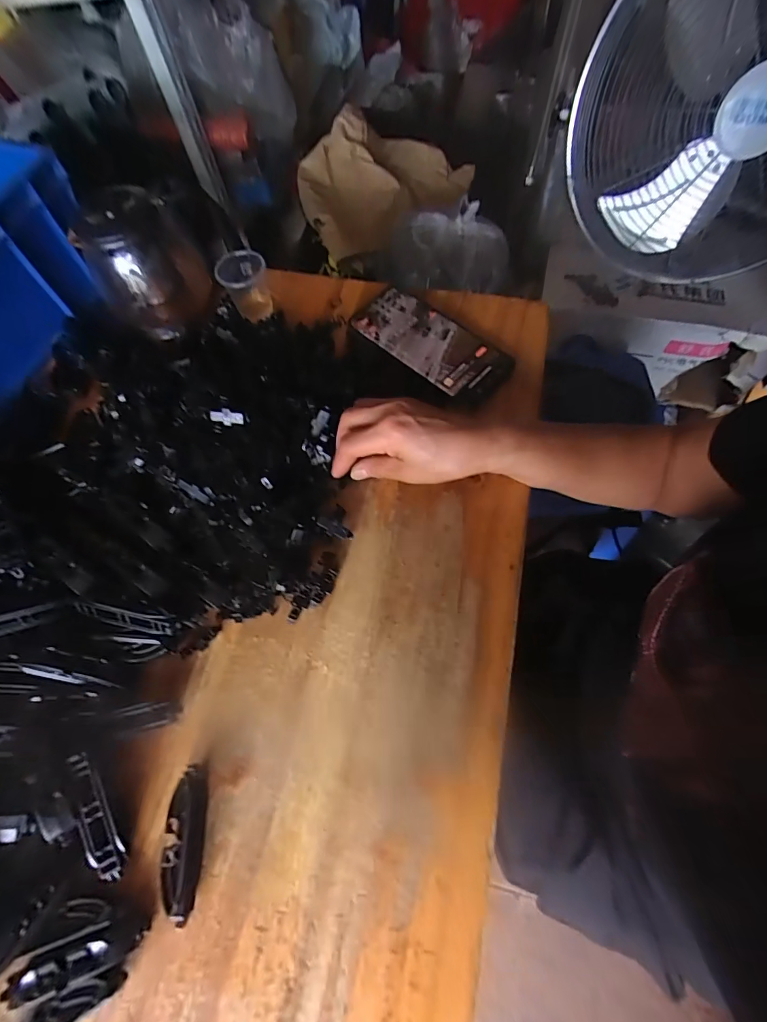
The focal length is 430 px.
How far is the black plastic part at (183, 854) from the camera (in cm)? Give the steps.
Edge pixels: (195, 763), (175, 926)
Physical span across the view ≈ 10.5 cm
Apparent span = √((195 − 175)² + (926 − 763)²) = 164 px
Depth = focal length × physical span / apparent span = 430 × 10.5 / 164 = 27.5 cm
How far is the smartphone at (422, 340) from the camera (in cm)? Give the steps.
Edge pixels: (351, 318), (485, 402)
Physical span across the view ≈ 15.3 cm
Apparent span = √((485 − 351)² + (402 − 318)²) = 158 px
Depth = focal length × physical span / apparent span = 430 × 15.3 / 158 = 41.6 cm
